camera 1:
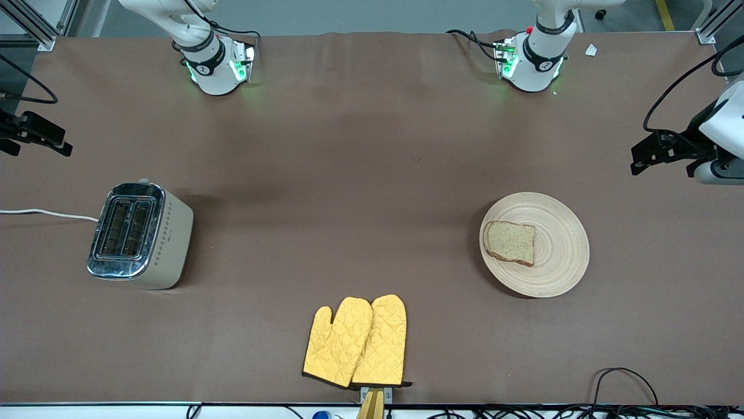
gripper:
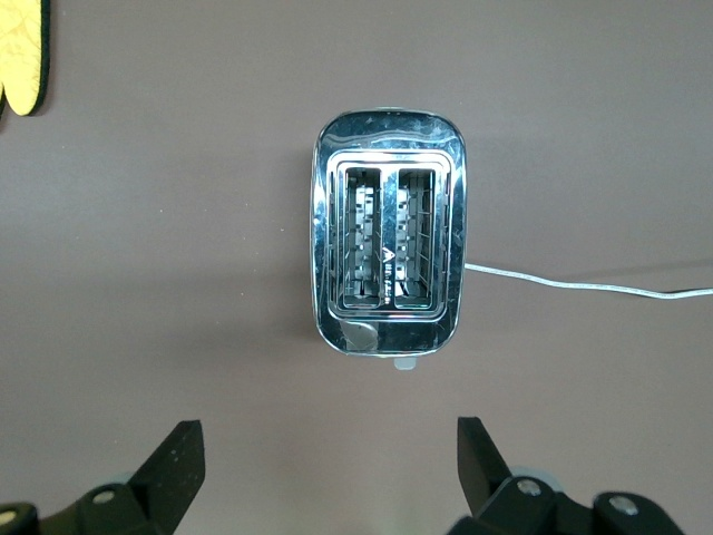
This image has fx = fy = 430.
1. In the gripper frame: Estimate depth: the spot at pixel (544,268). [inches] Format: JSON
{"answer_in": 24.0}
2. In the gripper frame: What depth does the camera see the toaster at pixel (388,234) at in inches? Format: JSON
{"answer_in": 16.7}
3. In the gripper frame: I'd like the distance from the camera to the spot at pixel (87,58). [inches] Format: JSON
{"answer_in": 22.8}
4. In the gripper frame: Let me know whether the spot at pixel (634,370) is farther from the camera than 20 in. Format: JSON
{"answer": true}
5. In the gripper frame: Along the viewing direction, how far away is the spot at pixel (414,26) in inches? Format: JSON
{"answer_in": 22.2}
